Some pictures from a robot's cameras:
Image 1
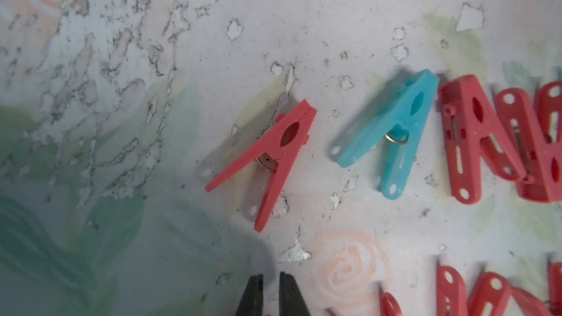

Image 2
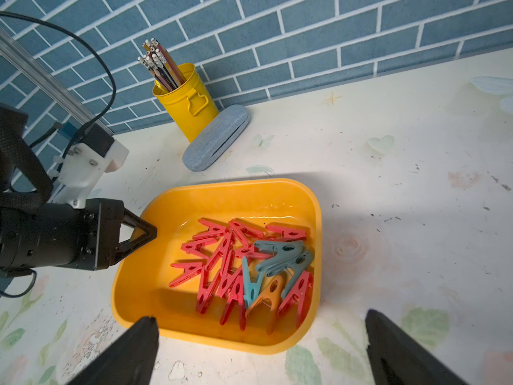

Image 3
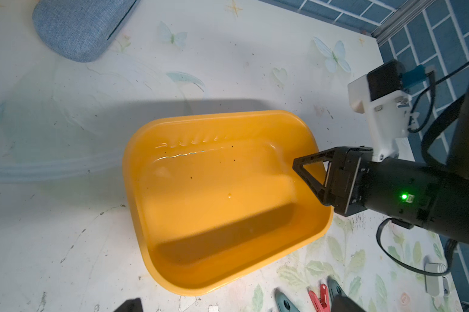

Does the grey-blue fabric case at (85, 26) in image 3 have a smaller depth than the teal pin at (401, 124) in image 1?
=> no
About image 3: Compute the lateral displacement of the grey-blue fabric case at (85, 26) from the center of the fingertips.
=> left 16.4 cm
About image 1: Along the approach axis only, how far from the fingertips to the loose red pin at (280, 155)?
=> 1.8 cm
